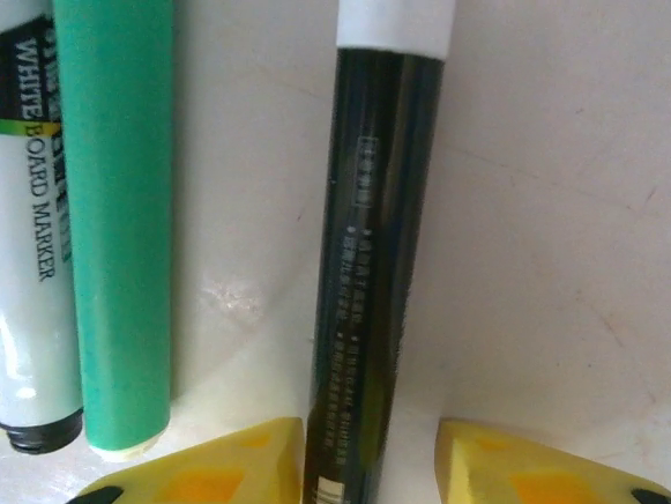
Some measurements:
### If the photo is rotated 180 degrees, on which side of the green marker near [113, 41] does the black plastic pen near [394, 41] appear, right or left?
Left

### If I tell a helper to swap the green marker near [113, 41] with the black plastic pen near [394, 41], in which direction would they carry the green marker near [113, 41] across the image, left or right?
Right

